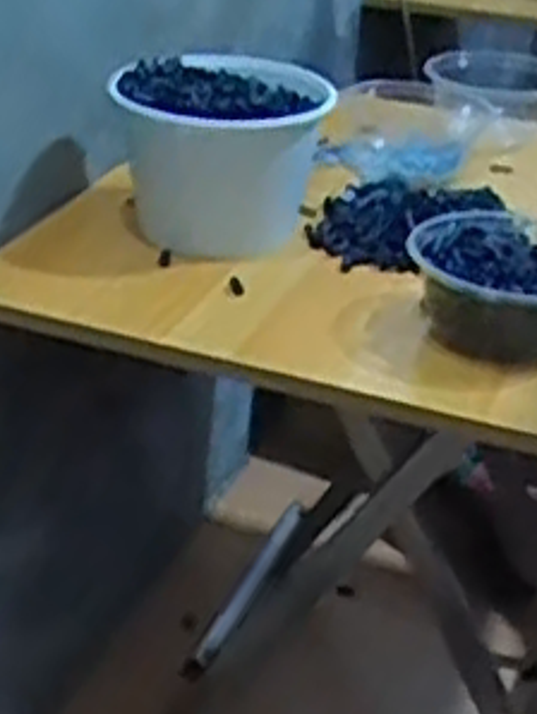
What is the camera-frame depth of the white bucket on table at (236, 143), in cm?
99.4
